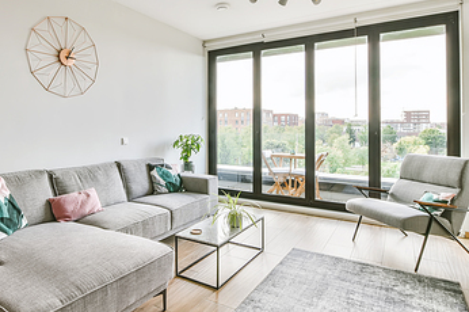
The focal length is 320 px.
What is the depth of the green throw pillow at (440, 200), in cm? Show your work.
Edge pixels: (418, 200), (451, 202)
Physical size ≈ 31.2 cm
Size in the image = √((451 − 418)² + (202 − 200)²) = 33 px
Depth = focal length × physical size ÷ size in the image = 320 × 31.2 ÷ 33 = 302.5 cm
